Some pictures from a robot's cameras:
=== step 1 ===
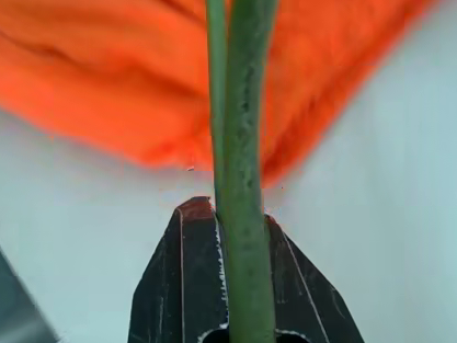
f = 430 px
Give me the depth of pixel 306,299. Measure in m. approx. 0.065 metres
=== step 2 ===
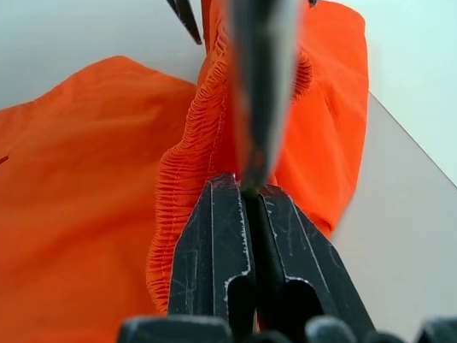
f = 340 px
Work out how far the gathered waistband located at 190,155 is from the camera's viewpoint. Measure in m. approx. 0.104 metres
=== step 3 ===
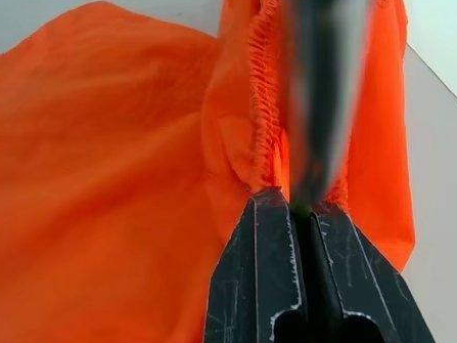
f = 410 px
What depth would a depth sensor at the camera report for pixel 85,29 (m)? approx. 0.229 metres
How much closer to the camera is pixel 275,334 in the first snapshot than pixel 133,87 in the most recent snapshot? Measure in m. 0.152 metres
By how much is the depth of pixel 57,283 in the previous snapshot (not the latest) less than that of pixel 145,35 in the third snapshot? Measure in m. 0.059 metres
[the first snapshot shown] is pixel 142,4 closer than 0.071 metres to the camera no
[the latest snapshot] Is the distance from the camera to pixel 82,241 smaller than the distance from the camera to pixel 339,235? no
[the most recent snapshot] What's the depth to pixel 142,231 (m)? approx. 0.183 metres
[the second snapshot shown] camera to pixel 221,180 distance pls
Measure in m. approx. 0.082 metres
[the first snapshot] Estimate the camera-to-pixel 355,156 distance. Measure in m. approx. 0.179 metres
